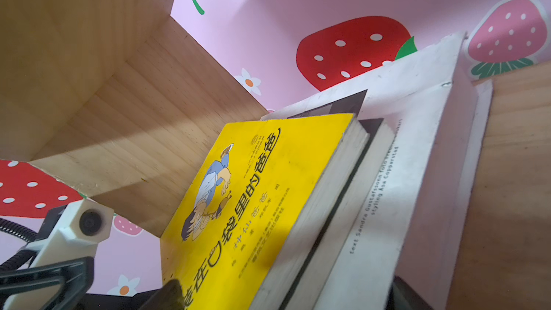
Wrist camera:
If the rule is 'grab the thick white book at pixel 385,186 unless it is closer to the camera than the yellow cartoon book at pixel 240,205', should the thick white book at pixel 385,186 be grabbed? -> No.
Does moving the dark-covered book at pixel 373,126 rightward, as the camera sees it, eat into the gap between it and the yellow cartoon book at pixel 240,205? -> No.
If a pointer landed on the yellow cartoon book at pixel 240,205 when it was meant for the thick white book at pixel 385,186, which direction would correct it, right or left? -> Right.
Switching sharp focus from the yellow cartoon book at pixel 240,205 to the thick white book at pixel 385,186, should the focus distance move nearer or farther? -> Nearer.
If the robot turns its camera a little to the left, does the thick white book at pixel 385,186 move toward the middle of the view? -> No.
